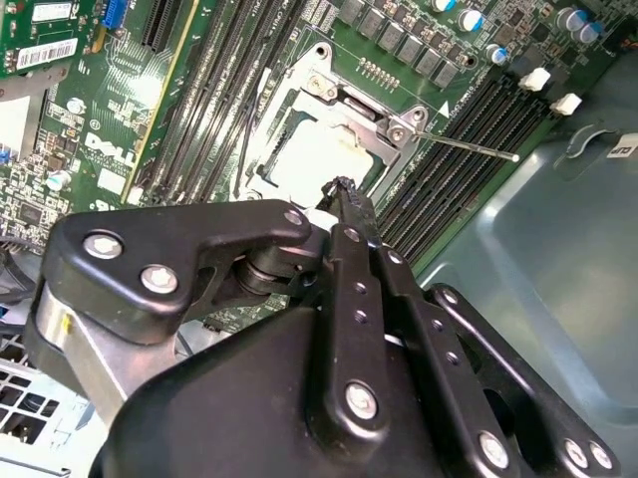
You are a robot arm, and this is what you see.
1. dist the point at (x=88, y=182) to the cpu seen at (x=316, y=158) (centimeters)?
13 cm
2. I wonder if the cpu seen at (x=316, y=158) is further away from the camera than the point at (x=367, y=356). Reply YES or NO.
YES
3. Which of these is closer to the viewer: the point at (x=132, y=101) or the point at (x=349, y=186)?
The point at (x=349, y=186)
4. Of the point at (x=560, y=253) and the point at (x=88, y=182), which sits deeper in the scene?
The point at (x=88, y=182)
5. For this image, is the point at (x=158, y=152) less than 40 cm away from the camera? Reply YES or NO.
YES
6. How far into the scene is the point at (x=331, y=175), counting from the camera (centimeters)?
21 cm
